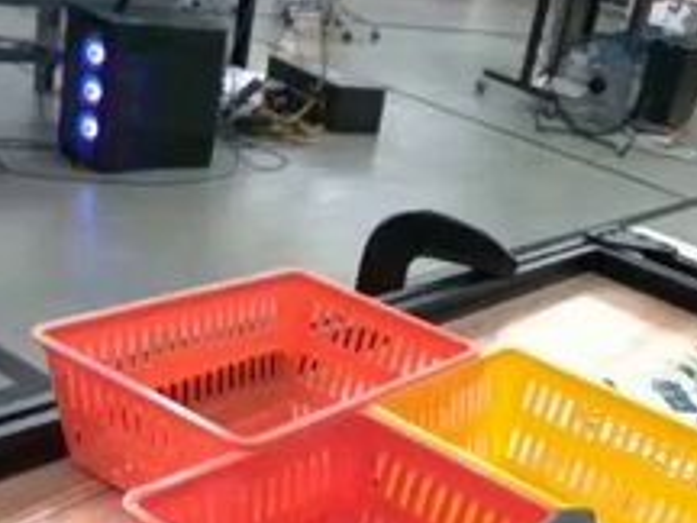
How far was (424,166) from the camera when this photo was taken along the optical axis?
3.652m

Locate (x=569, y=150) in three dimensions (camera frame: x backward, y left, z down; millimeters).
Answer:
(-4051, -858, -433)

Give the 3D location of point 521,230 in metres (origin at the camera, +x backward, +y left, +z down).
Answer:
(-3.157, -0.523, -0.094)

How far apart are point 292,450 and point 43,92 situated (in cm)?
353.6

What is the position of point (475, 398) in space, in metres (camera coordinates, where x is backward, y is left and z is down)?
(-0.475, -0.058, 0.062)

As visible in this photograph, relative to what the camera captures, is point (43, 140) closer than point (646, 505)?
No

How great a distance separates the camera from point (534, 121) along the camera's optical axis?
14.203 feet

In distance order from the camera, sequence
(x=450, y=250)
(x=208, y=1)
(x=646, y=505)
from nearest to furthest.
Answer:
1. (x=646, y=505)
2. (x=450, y=250)
3. (x=208, y=1)

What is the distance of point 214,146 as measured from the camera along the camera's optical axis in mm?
3411

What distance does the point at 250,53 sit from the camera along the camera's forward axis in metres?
3.924

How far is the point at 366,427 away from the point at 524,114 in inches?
160.21

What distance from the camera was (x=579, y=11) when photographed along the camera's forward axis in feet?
13.681

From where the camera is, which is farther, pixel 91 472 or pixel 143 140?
pixel 143 140

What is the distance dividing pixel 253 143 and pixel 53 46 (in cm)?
64.7

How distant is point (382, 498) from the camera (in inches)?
15.83

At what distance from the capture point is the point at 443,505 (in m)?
0.385

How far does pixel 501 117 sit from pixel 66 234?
2.114 metres

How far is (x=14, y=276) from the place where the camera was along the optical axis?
2.404 meters

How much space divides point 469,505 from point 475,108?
402.1cm

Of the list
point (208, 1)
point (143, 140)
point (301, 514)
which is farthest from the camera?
point (208, 1)

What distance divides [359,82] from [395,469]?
11.100 feet

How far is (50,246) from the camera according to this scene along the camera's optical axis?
2589 millimetres
